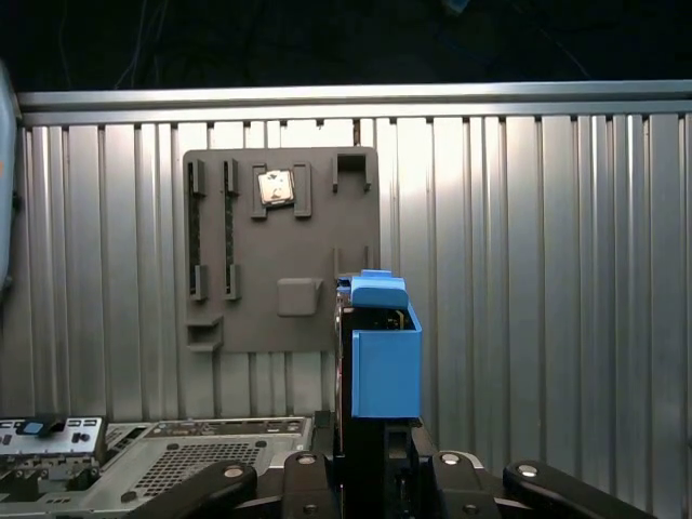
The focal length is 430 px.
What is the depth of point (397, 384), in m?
0.12
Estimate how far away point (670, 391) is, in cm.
47.1
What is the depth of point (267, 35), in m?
1.27
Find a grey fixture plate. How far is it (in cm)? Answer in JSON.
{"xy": [281, 249], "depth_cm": 45.6}
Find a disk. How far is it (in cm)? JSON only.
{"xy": [384, 357], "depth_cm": 11.8}
